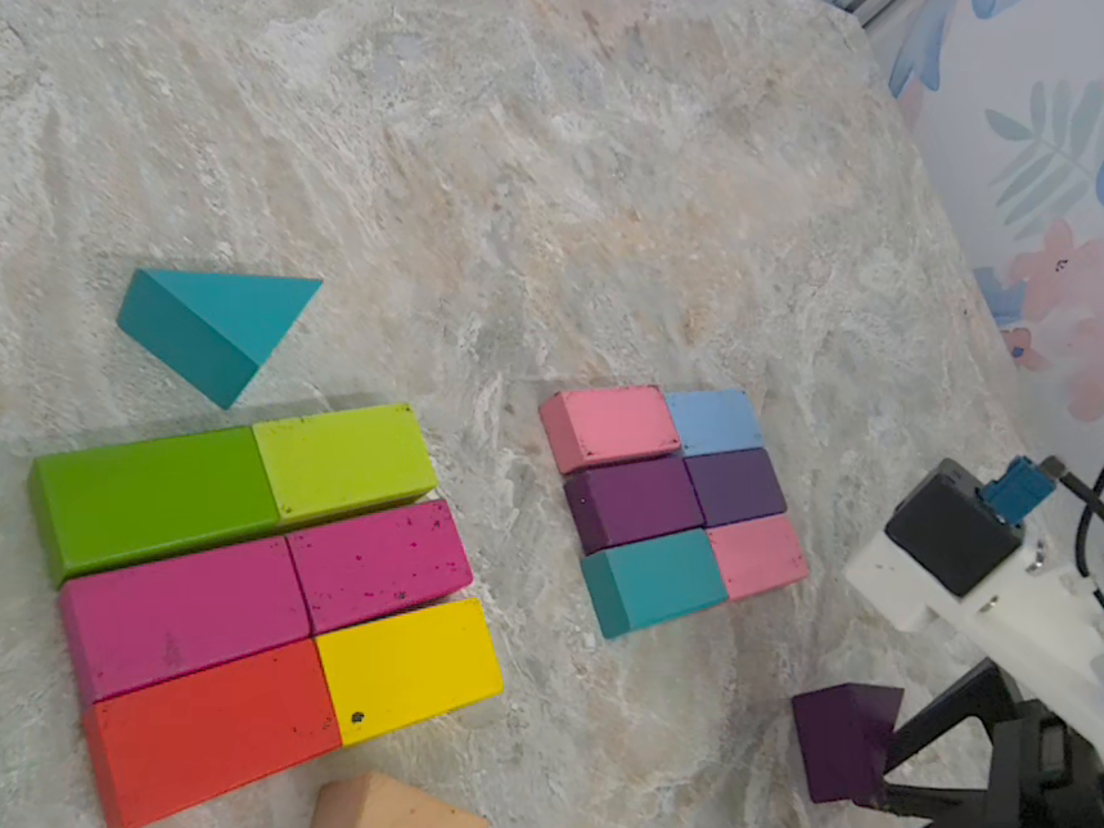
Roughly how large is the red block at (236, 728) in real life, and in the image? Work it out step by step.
Real size ≈ 6.0 cm
Opposite edges: (96, 772), (329, 700)
Size in the image = √((329 - 96)² + (772 - 700)²) = 244 px
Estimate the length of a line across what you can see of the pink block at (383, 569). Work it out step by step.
Real size ≈ 2.9 cm
Opposite edges: (368, 515), (395, 610)
Size in the image = √((395 - 368)² + (610 - 515)²) = 99 px
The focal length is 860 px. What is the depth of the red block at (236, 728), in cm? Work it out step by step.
Distance from the camera = focal length × real size / size in the image = 860 × 6.0 / 244 = 21.1 cm
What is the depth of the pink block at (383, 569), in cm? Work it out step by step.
Distance from the camera = focal length × real size / size in the image = 860 × 2.9 / 99 = 25.2 cm
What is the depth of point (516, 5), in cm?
44.3
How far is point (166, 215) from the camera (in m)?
0.284
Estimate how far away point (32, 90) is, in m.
0.273
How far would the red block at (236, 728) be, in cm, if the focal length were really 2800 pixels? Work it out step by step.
Distance from the camera = focal length × real size / size in the image = 2800 × 6.0 / 244 = 68.9 cm
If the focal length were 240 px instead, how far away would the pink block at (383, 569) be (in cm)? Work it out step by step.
Distance from the camera = focal length × real size / size in the image = 240 × 2.9 / 99 = 7.0 cm
